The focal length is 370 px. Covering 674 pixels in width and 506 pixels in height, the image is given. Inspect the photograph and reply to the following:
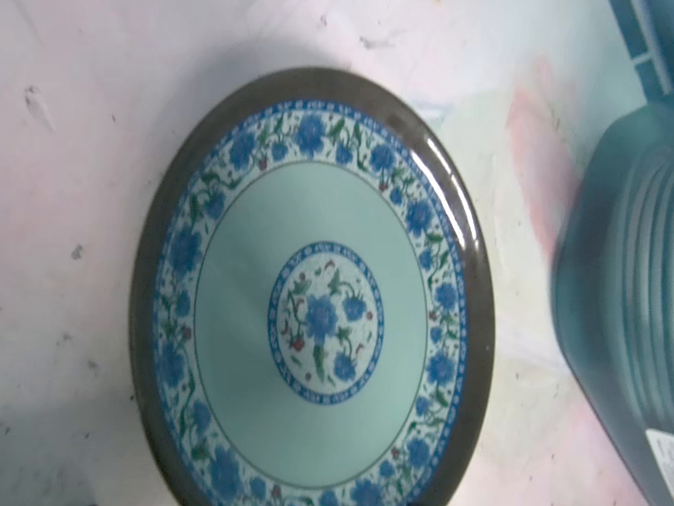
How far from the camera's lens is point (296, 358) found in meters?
0.125

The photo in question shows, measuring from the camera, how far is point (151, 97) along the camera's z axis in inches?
4.05

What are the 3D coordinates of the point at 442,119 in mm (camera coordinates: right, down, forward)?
(47, -57, 201)

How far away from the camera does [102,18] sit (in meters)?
0.096

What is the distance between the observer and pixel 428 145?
163 millimetres

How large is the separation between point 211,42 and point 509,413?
8.44 inches

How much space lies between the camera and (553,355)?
0.254 metres

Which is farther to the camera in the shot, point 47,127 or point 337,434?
point 337,434

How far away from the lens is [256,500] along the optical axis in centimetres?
10.4

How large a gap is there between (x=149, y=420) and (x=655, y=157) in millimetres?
298

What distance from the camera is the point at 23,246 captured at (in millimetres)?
76

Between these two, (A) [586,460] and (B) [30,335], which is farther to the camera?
(A) [586,460]

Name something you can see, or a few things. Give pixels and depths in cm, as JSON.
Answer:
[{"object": "teal floral plate", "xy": [309, 322], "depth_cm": 13.0}]

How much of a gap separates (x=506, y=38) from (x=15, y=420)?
0.924 ft

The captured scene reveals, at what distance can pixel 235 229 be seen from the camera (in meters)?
0.115

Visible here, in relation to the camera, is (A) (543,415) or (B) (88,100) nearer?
(B) (88,100)

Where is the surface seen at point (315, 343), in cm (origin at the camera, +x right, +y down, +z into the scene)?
(-0.8, 3.0, 13.1)

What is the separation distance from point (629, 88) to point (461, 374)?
31.9 cm
